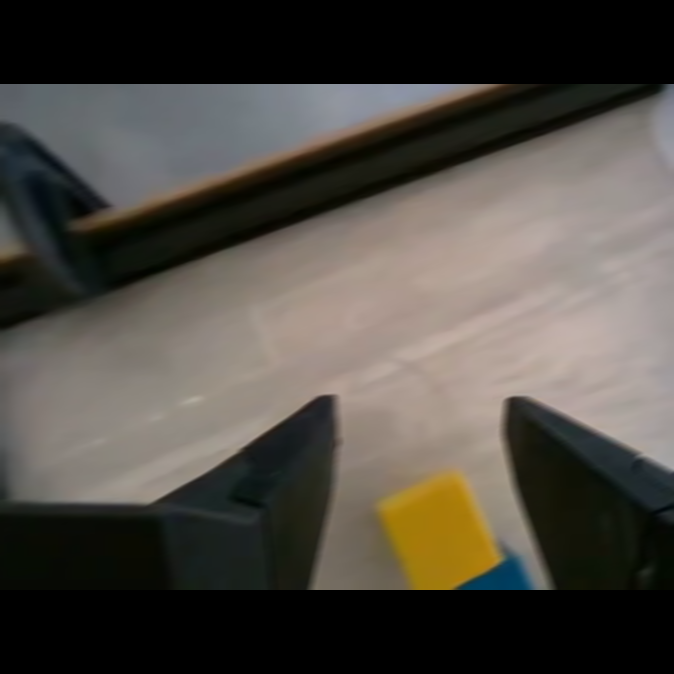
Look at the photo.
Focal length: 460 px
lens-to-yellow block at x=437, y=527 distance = 14 cm
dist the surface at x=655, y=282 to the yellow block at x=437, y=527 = 14 cm
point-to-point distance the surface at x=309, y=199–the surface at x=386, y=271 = 4 cm
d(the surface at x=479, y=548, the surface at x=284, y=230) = 14 cm
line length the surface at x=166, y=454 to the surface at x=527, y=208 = 18 cm
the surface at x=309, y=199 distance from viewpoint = 19 cm
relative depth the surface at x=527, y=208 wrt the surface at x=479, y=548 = 6 cm
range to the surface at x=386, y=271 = 19 cm
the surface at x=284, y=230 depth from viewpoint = 20 cm
